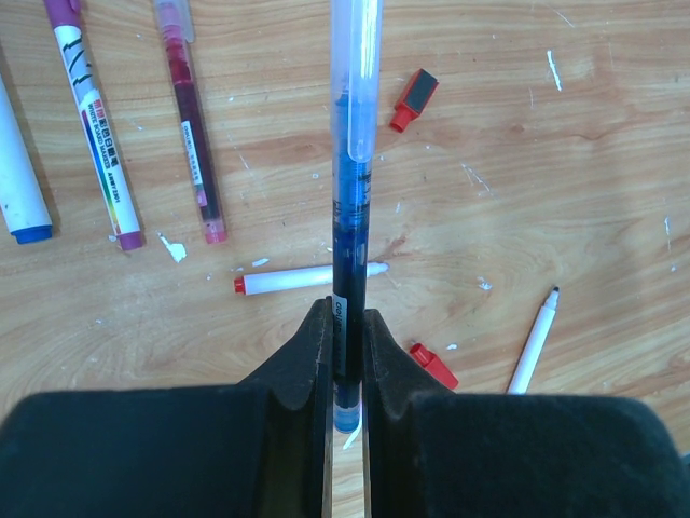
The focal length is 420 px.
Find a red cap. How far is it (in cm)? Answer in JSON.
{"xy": [435, 364], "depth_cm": 24.0}
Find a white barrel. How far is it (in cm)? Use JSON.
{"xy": [25, 210], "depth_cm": 17.5}
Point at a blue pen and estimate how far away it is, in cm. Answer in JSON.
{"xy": [356, 18], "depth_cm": 8.6}
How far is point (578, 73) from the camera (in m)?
0.272
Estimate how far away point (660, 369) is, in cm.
30.9
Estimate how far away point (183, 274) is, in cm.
20.9
